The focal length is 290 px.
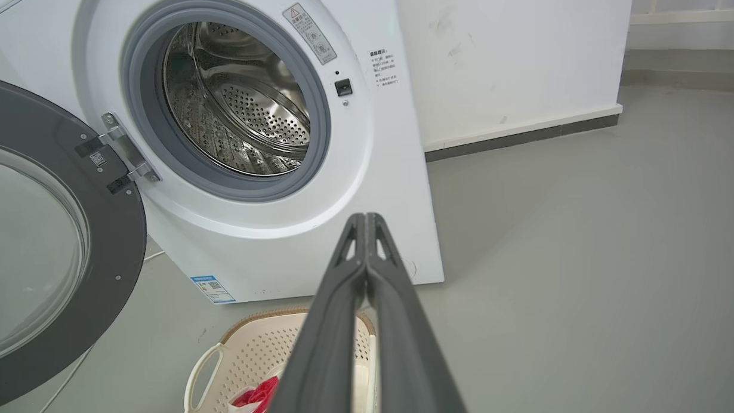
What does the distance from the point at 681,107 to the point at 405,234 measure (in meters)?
1.14

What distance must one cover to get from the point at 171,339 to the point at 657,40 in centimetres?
214.8

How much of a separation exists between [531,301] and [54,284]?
844 millimetres

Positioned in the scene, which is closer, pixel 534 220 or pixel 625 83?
pixel 534 220

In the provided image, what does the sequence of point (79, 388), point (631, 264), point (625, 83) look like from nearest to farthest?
1. point (631, 264)
2. point (79, 388)
3. point (625, 83)

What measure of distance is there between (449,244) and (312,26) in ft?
1.97

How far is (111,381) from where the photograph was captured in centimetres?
71.0

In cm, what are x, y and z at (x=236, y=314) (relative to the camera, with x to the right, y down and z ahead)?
(-35.0, 28.8, 77.8)

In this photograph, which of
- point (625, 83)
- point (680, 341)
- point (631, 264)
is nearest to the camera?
point (680, 341)

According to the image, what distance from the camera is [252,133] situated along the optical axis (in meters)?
0.85

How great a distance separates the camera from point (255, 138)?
0.85 meters

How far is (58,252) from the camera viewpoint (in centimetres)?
42.5

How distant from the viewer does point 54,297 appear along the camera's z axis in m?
0.42

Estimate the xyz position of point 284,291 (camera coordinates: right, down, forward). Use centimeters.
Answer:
(-20.4, 20.8, 72.1)

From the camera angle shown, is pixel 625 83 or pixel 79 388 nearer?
pixel 79 388

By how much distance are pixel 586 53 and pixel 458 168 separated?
1.665 ft

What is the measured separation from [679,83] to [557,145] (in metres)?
0.64

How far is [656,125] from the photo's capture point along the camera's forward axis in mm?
937

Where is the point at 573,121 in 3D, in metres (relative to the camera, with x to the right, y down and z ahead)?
(0.702, -0.290, 1.000)

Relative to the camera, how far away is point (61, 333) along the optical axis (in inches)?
16.99

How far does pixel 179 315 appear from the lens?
835mm

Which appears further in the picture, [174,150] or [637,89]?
[637,89]

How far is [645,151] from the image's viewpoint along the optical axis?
861 millimetres
